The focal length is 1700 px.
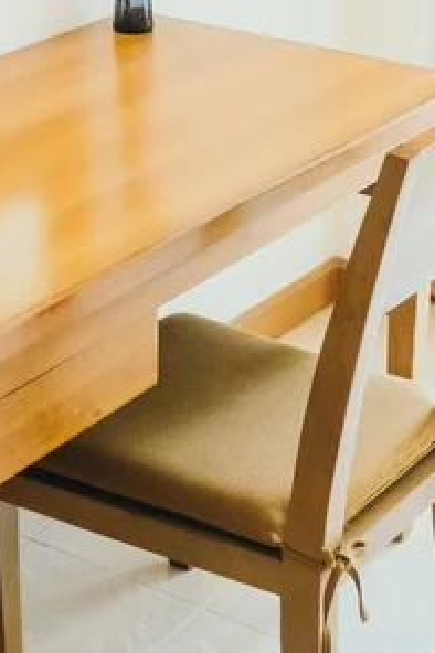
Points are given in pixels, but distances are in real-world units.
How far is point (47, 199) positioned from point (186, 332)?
0.37m

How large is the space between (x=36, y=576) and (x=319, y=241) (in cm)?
105

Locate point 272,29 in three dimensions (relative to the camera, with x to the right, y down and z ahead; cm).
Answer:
(9, -49, 283)

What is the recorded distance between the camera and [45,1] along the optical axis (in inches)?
90.1

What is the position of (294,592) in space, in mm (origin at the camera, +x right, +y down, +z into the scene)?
(79, 273, 1744)

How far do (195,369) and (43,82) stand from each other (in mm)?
420

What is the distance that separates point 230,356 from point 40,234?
1.35 feet

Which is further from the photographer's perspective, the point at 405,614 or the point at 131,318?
the point at 405,614

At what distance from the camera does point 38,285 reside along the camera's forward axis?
154 cm

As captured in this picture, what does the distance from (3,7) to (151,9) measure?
0.21 meters

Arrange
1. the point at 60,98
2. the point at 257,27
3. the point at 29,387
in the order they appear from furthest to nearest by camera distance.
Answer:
the point at 257,27 > the point at 60,98 > the point at 29,387

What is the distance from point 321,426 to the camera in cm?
167

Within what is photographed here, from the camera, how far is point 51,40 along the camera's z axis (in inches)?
89.6

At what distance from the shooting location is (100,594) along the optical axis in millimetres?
2323

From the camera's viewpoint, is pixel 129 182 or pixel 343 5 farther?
pixel 343 5

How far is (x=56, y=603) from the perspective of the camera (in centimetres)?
230

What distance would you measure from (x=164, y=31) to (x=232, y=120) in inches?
15.5

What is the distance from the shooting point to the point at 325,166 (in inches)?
73.5

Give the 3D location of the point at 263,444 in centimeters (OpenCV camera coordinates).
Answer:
(5, 13, 182)

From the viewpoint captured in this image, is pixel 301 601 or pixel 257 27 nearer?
pixel 301 601

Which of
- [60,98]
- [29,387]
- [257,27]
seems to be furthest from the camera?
[257,27]

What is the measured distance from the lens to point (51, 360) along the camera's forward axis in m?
1.56

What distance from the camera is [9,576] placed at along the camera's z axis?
2.03 meters
